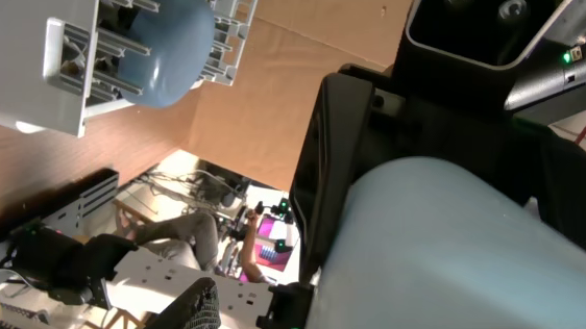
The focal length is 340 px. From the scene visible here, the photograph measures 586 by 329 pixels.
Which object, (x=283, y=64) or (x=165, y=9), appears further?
(x=283, y=64)

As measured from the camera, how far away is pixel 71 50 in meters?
0.33

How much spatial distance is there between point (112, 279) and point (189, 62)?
0.32 meters

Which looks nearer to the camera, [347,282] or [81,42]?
[347,282]

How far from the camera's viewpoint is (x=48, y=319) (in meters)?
1.64

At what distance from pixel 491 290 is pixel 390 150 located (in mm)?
99

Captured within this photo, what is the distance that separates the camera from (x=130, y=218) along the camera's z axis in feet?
7.75

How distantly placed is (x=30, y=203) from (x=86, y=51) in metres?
0.27

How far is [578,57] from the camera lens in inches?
7.01

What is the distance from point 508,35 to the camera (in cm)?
11.9

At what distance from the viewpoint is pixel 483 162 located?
0.14 meters

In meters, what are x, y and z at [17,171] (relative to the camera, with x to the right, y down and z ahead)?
(-0.342, 0.008, 0.413)

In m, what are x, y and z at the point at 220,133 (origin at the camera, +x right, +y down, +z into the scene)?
(-0.198, -0.083, 0.925)

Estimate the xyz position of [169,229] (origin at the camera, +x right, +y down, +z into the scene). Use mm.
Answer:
(-761, 401, 2066)

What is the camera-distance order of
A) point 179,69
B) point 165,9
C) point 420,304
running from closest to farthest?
point 420,304
point 165,9
point 179,69

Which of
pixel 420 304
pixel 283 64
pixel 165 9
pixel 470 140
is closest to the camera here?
pixel 420 304

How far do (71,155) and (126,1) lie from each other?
258mm

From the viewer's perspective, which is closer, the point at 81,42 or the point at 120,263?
the point at 81,42

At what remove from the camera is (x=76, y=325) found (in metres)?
2.50

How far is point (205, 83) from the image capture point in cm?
87.9

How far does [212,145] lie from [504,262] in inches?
36.29

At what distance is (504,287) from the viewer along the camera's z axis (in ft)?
0.20

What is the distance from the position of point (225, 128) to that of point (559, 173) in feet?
2.79
